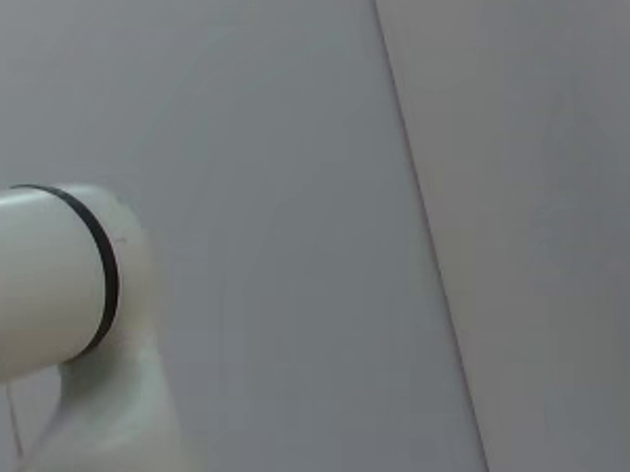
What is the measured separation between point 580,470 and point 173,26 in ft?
1.53

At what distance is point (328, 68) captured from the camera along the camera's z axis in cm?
107.0

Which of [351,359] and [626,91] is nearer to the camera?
[626,91]

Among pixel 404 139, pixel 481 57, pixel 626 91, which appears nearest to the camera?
pixel 626 91

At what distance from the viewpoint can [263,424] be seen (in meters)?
0.98

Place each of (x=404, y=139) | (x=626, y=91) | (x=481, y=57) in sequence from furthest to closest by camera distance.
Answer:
(x=404, y=139), (x=481, y=57), (x=626, y=91)

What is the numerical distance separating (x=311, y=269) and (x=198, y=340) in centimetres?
11.4

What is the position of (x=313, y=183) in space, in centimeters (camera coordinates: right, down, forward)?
(-0.1, -4.3, 104.0)

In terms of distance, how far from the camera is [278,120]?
1039 millimetres

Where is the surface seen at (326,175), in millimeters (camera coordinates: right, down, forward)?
(10, -50, 1046)

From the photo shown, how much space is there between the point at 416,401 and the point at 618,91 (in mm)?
333

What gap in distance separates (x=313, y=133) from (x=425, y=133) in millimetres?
93

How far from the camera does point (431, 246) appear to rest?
42.08 inches

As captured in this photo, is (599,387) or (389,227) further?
(389,227)

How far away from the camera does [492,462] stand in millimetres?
1032

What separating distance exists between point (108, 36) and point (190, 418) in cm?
30.2

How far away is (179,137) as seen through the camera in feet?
3.28

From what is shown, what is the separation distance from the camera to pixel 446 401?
41.05 inches

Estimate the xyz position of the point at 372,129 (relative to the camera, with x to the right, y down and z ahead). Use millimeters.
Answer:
(49, -91, 1073)

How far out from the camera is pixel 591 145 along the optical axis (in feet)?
2.79

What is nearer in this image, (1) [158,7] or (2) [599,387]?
(2) [599,387]

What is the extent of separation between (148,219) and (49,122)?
0.10 meters

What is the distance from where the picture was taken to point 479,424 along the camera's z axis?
1041mm
